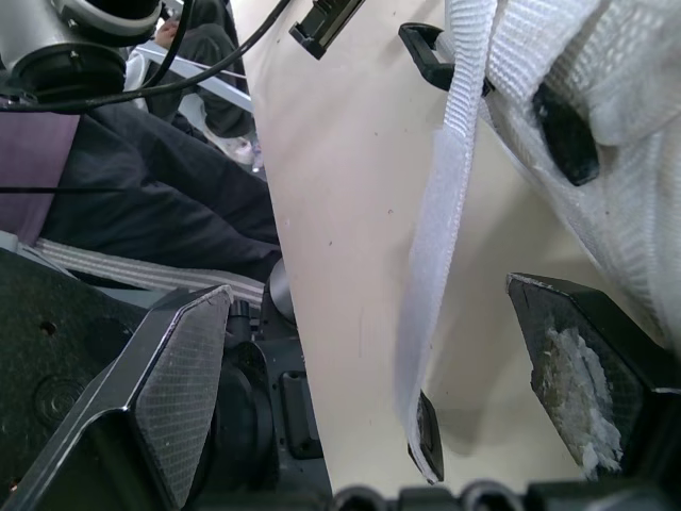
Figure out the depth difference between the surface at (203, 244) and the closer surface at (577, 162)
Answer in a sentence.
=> The extra depth of the surface at (203, 244) over the surface at (577, 162) is 24.5 inches.
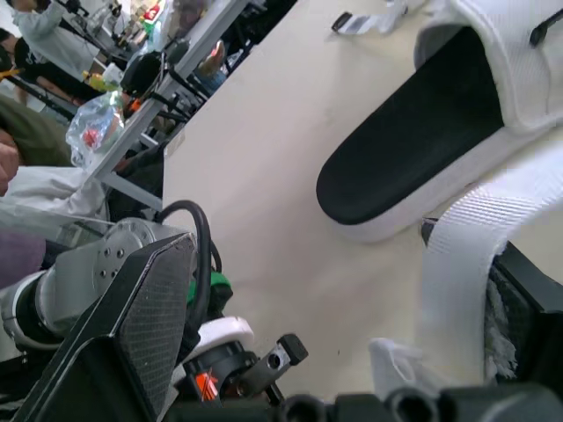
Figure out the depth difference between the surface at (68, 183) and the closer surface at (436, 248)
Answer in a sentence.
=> The extra depth of the surface at (68, 183) over the surface at (436, 248) is 39.5 inches.
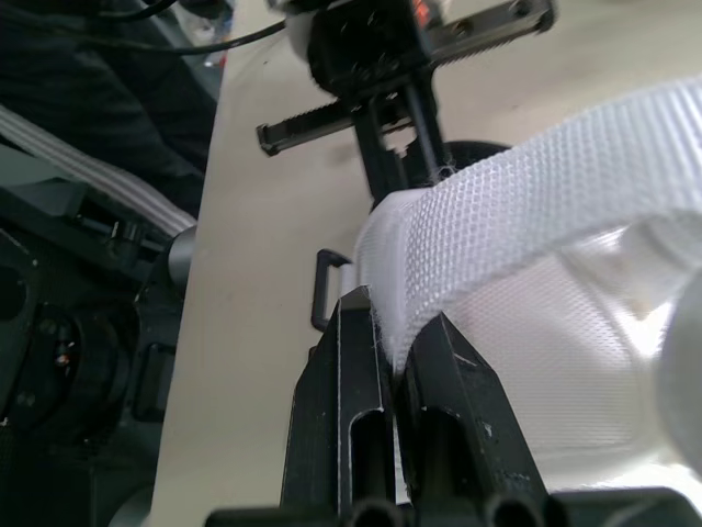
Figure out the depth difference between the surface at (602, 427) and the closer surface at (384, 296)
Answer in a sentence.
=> The extra depth of the surface at (602, 427) over the surface at (384, 296) is 1.7 inches.
